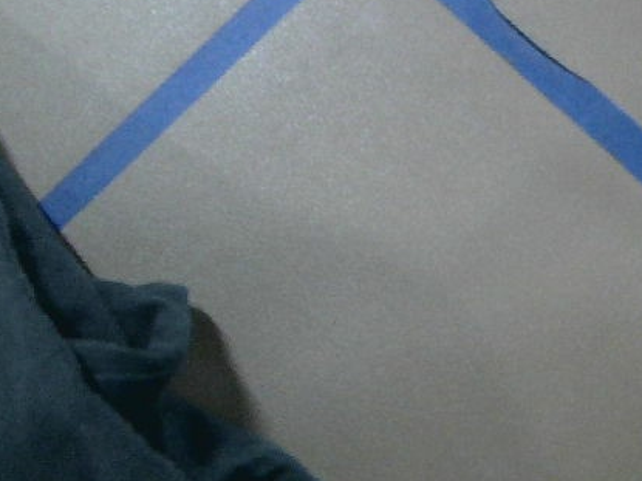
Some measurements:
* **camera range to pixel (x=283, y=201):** 17.9 cm.
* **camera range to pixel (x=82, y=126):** 19.2 cm.
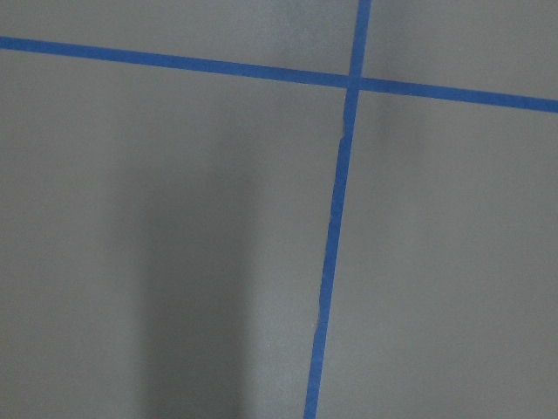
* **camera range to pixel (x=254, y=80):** 32.8 cm.
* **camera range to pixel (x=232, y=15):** 32.5 cm.
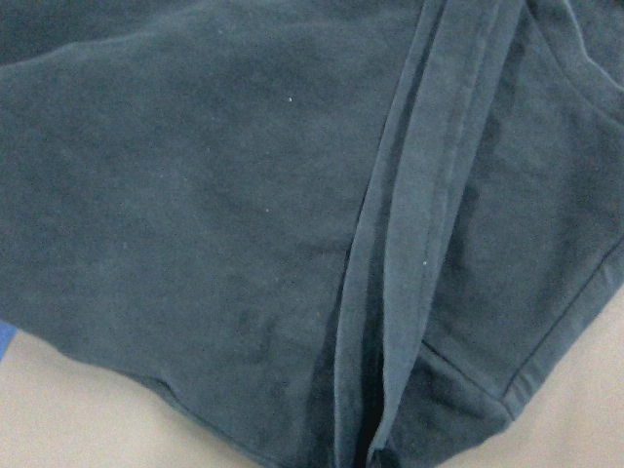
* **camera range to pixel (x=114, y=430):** 16.7 cm.
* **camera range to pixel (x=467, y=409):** 17.4 cm.
